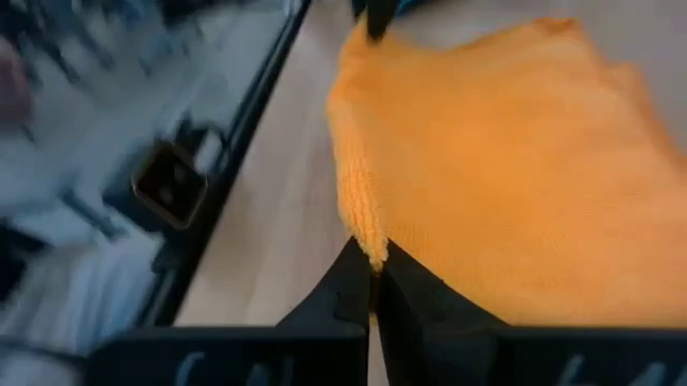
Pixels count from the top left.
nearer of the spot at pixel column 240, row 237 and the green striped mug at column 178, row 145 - green striped mug not visible
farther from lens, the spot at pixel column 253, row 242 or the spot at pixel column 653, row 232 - the spot at pixel column 253, row 242
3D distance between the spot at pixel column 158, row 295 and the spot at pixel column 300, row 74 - 21.2 centimeters
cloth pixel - column 462, row 161
